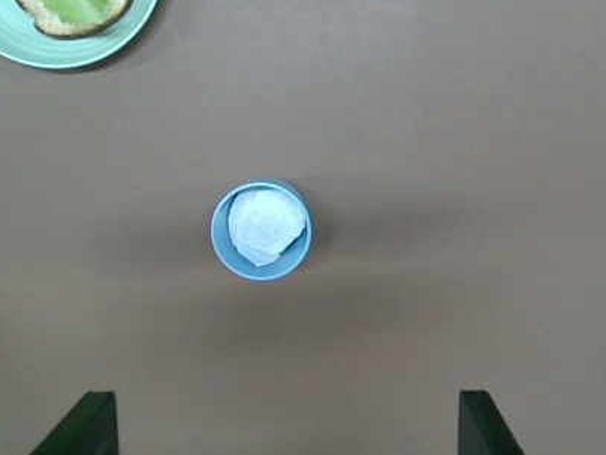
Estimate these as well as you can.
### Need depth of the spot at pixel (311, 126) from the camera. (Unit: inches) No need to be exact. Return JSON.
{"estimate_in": 21}

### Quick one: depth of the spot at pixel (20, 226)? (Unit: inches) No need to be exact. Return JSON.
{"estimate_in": 22}

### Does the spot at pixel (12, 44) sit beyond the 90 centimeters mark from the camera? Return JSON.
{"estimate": false}

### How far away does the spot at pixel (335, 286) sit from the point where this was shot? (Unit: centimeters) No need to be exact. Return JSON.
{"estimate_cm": 58}

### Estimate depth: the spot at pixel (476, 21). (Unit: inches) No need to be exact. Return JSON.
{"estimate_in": 20}

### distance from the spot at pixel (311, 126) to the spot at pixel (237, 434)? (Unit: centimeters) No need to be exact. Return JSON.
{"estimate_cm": 32}

